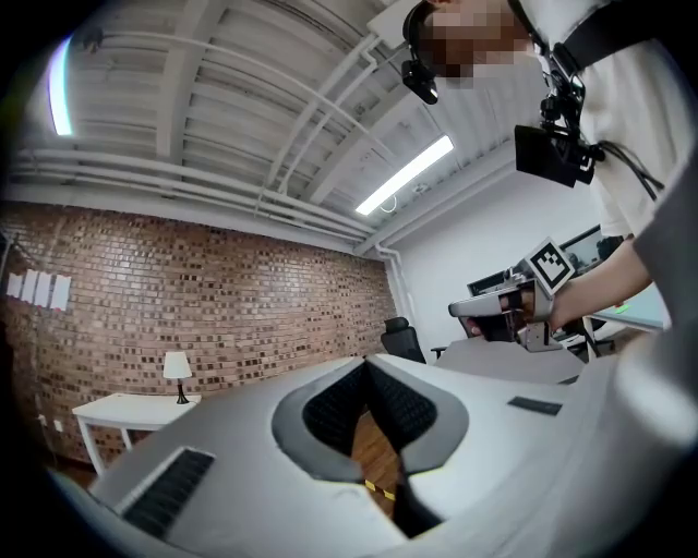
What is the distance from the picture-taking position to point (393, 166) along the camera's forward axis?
1821mm

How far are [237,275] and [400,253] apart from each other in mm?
2523

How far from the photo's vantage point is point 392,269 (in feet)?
10.298

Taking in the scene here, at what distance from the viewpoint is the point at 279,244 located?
6.165 feet

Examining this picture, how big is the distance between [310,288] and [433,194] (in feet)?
6.486

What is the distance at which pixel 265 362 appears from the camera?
51.58 inches

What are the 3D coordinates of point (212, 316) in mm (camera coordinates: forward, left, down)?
(1138, 1258, 370)

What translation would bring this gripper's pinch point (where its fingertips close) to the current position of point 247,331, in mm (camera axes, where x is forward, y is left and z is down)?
(1195, 1015, 478)

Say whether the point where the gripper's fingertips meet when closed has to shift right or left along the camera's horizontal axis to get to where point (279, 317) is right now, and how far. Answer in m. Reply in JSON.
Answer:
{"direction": "left", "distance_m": 0.798}

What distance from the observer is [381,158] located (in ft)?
5.571

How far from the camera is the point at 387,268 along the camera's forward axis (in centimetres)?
323.4

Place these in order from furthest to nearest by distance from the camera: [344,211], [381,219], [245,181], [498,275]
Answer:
[381,219]
[344,211]
[498,275]
[245,181]

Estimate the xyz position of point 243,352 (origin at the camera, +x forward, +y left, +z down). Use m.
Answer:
(1.214, 1.003, 0.700)

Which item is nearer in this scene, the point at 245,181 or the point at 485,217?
the point at 245,181

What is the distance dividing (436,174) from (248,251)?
8.699 feet

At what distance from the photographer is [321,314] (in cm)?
192.5

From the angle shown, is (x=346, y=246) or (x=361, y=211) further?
(x=346, y=246)

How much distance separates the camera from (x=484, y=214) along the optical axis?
193.9 cm

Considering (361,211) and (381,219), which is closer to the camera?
(361,211)

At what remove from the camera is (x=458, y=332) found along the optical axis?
6.961 feet

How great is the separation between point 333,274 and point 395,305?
1.422 m

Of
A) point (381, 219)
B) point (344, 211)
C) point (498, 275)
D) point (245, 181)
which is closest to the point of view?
point (245, 181)

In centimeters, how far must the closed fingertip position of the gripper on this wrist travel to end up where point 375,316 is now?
254.1

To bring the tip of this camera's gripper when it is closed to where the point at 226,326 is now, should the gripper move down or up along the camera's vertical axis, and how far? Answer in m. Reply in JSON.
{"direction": "down", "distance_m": 0.409}

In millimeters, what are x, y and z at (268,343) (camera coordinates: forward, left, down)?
(1401, 841, 671)

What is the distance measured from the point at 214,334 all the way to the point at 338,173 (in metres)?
1.904

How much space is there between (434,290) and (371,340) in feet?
4.099
